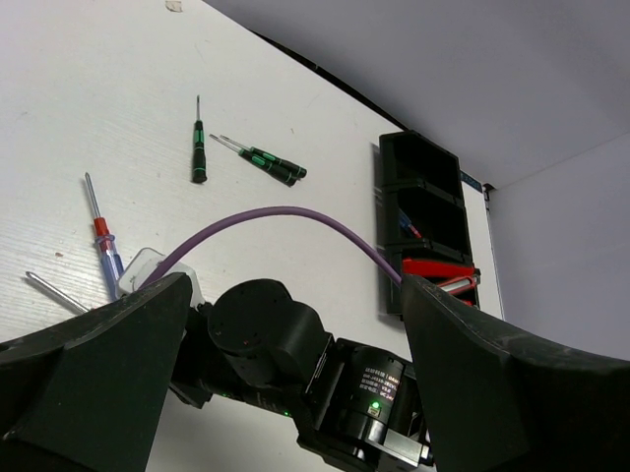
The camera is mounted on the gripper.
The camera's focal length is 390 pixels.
Say how far the tool tip is from the blue-handled screwdriver at (x=110, y=260). Answer in cm. Round it.
=> Around 34 centimetres.
